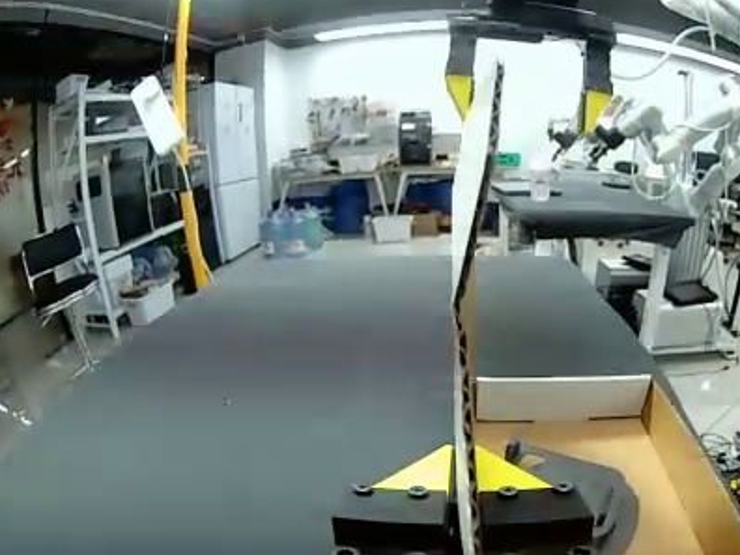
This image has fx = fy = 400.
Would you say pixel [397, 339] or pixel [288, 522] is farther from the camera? pixel [397, 339]
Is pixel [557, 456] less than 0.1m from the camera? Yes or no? no
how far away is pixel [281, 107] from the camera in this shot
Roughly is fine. ~4.8m
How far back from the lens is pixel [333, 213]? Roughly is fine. ~4.7m
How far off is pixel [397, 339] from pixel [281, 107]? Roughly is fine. ~5.1m
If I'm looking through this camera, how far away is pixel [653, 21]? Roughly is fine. ~3.2m
